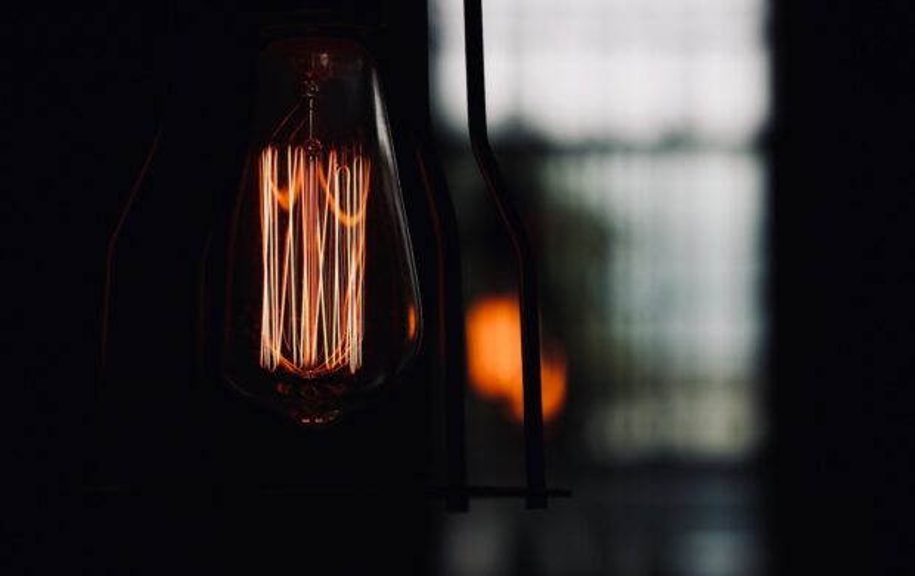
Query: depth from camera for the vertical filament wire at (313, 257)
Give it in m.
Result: 0.72
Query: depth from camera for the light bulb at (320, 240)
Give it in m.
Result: 0.72
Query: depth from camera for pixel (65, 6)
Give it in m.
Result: 0.84
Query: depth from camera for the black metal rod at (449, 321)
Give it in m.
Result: 0.68
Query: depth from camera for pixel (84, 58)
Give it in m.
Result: 0.84
